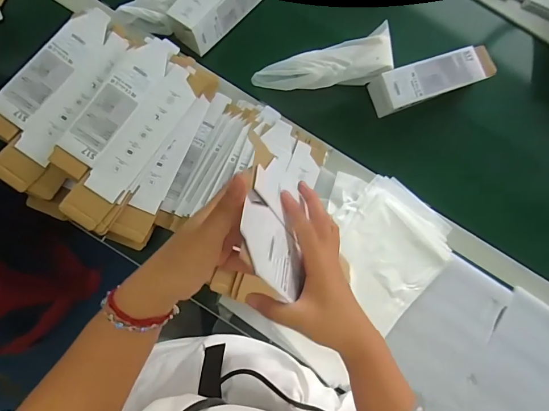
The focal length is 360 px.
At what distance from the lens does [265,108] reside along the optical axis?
22.44 inches

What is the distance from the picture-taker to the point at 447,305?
576 mm

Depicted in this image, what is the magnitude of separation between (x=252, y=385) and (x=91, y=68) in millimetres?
499

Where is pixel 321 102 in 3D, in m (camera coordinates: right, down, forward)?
(0.088, -0.195, 0.672)

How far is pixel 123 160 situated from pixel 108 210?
0.075 metres

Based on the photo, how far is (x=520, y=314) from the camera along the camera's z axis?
1.876 feet

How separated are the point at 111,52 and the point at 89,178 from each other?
0.200 meters

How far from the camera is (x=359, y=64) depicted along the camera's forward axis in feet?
1.871

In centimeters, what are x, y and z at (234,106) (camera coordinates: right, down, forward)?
(-6.7, -16.5, 59.2)

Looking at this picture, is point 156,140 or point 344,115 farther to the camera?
point 344,115

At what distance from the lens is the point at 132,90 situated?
0.527 m

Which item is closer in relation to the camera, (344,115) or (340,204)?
(340,204)

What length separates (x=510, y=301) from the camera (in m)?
0.582

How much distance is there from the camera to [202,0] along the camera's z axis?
1.893 ft

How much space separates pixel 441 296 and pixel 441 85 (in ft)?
1.127

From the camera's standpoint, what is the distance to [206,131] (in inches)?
23.05

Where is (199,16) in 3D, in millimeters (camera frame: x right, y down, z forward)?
(-119, -299, 565)

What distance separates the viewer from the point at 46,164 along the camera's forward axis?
1.693 feet

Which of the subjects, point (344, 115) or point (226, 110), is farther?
point (344, 115)

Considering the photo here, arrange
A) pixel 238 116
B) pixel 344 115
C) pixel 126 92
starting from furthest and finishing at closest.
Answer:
1. pixel 344 115
2. pixel 238 116
3. pixel 126 92

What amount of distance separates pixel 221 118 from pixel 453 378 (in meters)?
0.563

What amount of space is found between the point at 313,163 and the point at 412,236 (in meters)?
0.199

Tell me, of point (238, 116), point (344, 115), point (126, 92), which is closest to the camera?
point (126, 92)
